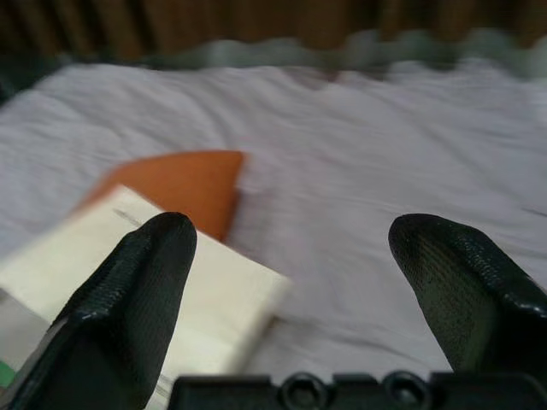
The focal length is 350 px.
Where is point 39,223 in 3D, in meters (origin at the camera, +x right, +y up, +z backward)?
(-0.361, -0.031, -0.527)

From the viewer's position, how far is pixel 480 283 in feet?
0.214

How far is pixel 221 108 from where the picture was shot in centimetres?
77.3

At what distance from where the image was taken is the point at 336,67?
869 mm

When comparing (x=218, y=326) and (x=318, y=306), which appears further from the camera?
(x=318, y=306)

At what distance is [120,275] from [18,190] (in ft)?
2.218

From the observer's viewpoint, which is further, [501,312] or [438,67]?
[438,67]

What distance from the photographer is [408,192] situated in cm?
50.8

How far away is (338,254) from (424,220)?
0.350 metres

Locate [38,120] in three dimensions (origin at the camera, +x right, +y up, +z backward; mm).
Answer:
(-566, 197, -819)

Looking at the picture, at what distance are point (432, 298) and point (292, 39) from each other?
888 mm

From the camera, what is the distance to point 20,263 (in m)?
0.289

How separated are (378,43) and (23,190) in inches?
31.85

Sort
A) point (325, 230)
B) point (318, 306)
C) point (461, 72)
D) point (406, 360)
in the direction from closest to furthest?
1. point (406, 360)
2. point (318, 306)
3. point (325, 230)
4. point (461, 72)

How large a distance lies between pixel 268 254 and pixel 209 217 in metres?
0.100

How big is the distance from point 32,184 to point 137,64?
19.51 inches

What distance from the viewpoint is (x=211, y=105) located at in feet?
2.587

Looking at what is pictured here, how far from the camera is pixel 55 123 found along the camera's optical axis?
2.620ft

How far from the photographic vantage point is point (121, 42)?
889mm

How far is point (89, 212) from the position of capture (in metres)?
0.337

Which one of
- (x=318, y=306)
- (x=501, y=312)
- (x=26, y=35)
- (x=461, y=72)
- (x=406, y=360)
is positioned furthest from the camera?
(x=26, y=35)

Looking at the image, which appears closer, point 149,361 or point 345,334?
point 149,361

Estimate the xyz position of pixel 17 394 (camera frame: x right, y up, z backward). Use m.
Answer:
(-0.037, -0.028, -0.050)
